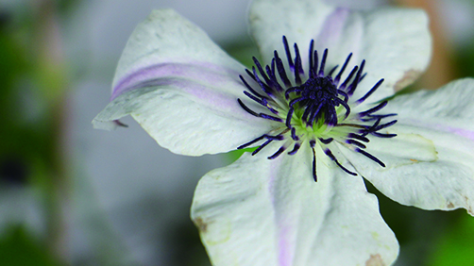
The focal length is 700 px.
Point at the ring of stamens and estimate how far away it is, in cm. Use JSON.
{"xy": [313, 106], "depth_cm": 8.8}
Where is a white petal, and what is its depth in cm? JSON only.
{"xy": [455, 153], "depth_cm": 8.8}
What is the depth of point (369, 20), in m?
0.098
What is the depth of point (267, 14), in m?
0.095
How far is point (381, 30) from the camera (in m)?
0.098
